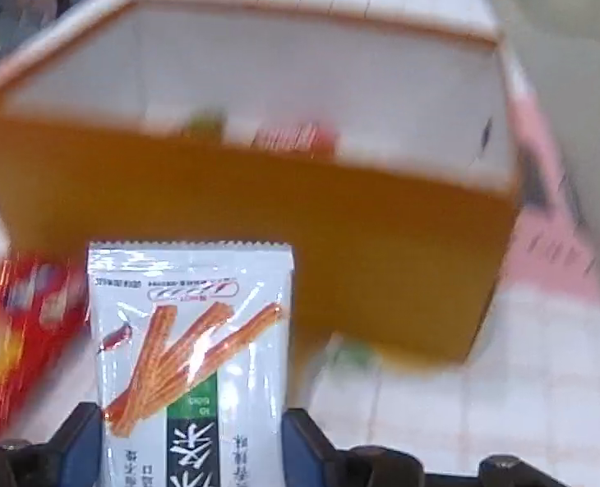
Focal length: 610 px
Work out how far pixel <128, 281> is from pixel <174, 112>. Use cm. 40.2 centimeters
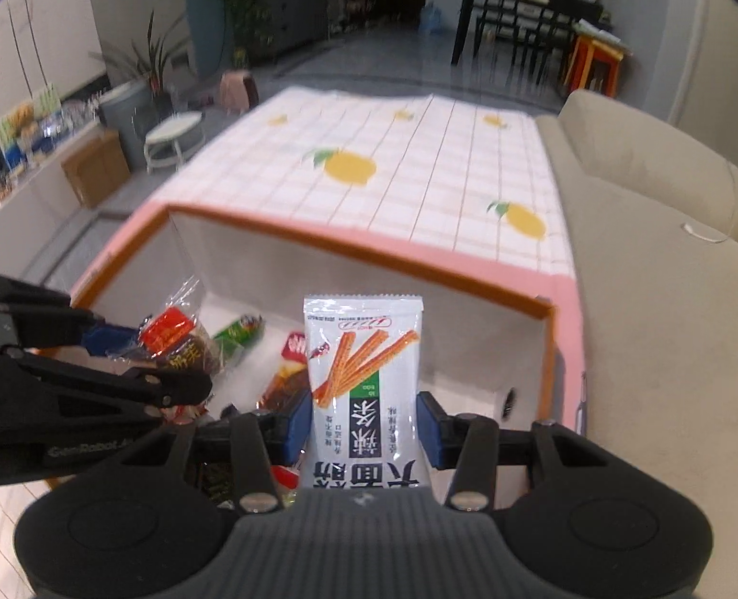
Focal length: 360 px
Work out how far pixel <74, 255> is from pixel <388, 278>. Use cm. 138.2 centimeters
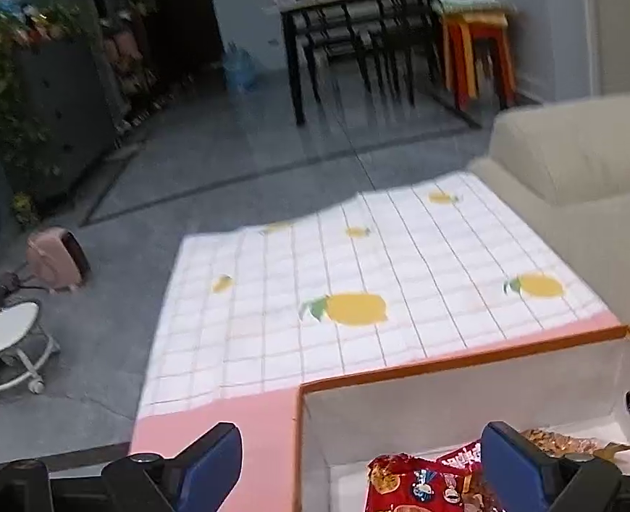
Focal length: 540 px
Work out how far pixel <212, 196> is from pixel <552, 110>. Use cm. 172.9 centimeters
